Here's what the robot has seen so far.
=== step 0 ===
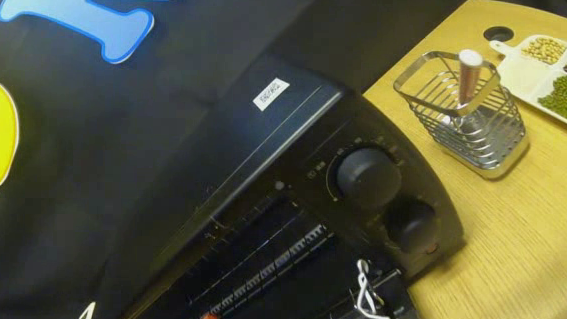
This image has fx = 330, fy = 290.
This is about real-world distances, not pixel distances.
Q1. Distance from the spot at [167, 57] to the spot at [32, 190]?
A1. 39.6 cm

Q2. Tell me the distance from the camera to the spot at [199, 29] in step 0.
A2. 45.1 cm

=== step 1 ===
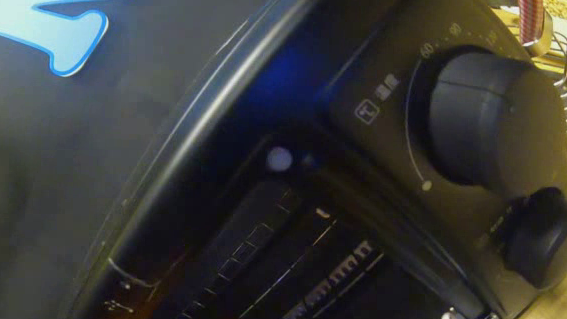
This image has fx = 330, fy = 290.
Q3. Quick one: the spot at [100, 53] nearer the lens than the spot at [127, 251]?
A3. no

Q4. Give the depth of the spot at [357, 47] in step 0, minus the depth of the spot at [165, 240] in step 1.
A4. 43.4 cm

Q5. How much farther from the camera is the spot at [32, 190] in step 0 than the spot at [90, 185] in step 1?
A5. 10.4 cm

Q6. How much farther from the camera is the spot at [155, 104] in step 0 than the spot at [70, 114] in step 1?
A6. 13.3 cm

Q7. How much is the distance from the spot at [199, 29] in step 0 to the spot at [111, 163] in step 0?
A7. 30.6 cm

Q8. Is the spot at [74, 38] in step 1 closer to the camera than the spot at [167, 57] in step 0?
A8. yes

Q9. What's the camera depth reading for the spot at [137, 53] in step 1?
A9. 36.1 cm

